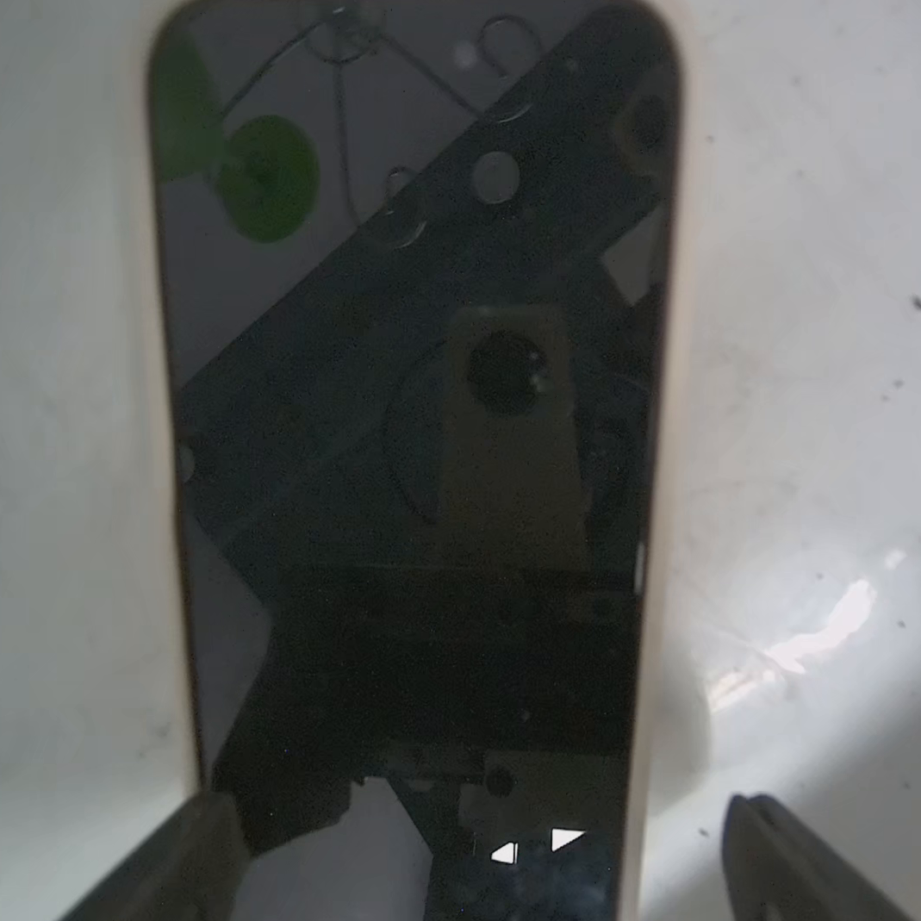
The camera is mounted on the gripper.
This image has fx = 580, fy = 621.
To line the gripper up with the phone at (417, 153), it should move 6 mm left and 89 mm up.
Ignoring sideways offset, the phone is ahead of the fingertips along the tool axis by 29 mm.
